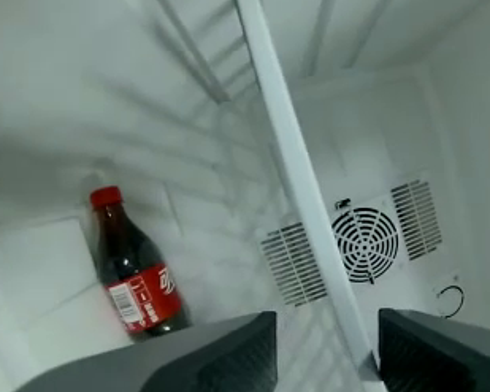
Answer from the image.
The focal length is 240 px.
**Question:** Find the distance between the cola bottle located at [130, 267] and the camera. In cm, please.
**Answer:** 21.3

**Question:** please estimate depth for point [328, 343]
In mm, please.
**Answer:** 233

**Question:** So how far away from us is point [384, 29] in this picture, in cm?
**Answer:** 13.4

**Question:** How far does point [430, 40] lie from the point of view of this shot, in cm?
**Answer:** 14.7

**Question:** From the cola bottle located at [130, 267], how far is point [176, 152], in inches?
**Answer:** 4.5

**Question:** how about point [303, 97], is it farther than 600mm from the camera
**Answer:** No.

